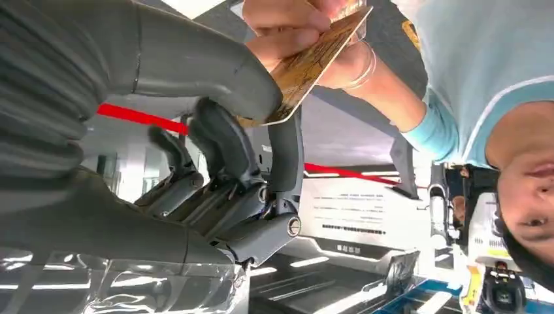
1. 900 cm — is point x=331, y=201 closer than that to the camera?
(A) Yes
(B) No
(A) Yes
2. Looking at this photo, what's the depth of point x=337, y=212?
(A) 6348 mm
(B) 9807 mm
(A) 6348 mm
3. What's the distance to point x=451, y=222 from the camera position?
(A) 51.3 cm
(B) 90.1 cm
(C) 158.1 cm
(C) 158.1 cm
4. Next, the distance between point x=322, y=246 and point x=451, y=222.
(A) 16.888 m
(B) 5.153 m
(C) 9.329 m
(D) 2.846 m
(B) 5.153 m
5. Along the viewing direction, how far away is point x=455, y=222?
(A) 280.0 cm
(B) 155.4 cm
(B) 155.4 cm
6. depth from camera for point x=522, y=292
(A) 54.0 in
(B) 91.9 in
(A) 54.0 in
